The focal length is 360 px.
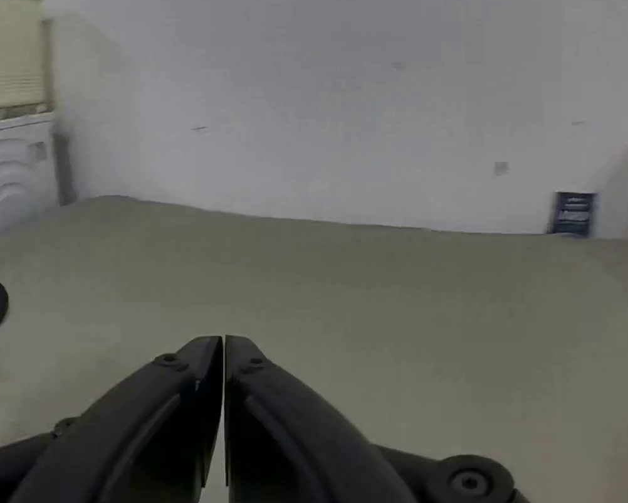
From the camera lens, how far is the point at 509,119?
0.953 meters

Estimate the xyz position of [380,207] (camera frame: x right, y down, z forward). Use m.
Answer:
(0.207, -0.128, 1.101)

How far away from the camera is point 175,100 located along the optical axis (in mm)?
1021

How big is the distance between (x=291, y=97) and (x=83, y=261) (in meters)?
0.738

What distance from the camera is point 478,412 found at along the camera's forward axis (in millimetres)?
430

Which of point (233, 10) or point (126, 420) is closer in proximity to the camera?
point (126, 420)

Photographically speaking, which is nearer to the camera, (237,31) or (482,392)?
(482,392)

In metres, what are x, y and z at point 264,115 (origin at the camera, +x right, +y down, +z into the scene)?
(-0.140, -0.410, 1.020)

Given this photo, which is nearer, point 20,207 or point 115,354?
point 115,354

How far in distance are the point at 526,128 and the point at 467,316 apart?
679 mm

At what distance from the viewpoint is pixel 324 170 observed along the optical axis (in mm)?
1071

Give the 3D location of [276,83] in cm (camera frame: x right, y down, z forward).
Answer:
(-9.8, -49.5, 97.6)

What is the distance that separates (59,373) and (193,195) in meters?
0.844

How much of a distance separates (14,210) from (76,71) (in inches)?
23.29

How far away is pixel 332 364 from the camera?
20.31 inches

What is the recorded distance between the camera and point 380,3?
0.852m

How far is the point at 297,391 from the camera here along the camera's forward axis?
0.274 ft

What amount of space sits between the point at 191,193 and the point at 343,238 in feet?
1.799

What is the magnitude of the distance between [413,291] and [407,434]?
1.163 feet

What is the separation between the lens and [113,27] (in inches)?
36.34

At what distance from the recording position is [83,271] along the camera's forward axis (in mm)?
651

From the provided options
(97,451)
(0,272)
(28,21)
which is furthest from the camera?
(28,21)

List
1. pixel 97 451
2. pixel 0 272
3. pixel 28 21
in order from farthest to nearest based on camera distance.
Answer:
pixel 28 21 > pixel 0 272 > pixel 97 451
